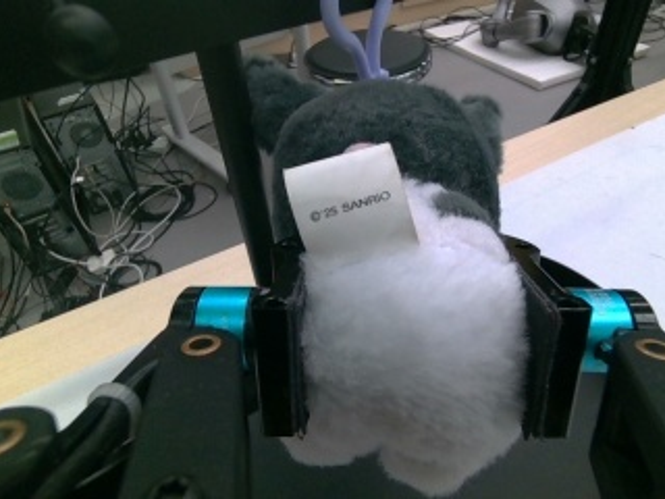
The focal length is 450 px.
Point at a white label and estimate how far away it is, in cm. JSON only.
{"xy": [348, 202], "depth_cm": 8.5}
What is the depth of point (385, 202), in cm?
8.5
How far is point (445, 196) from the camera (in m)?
0.099
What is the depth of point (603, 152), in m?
0.370
